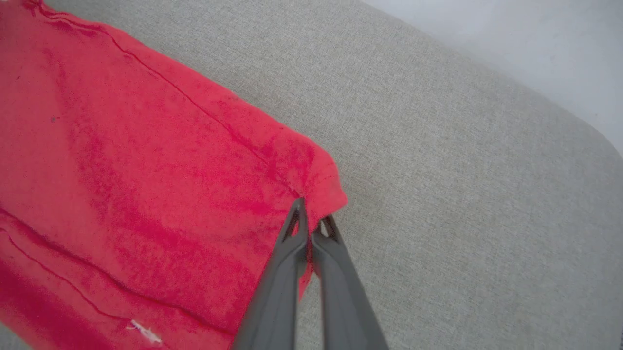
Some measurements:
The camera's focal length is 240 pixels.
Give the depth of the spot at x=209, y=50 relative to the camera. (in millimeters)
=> About 217 mm.
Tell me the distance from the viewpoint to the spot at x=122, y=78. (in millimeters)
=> About 193 mm.
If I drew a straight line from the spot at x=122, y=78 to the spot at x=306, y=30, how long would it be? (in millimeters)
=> About 173 mm.
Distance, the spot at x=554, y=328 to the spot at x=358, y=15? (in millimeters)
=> About 347 mm.
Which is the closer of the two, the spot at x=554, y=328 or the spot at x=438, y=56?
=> The spot at x=554, y=328.
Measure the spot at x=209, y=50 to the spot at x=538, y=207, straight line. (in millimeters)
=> About 336 mm.
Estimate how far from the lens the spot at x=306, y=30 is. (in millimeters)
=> About 240 mm.
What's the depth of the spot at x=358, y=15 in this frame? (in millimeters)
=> About 258 mm.
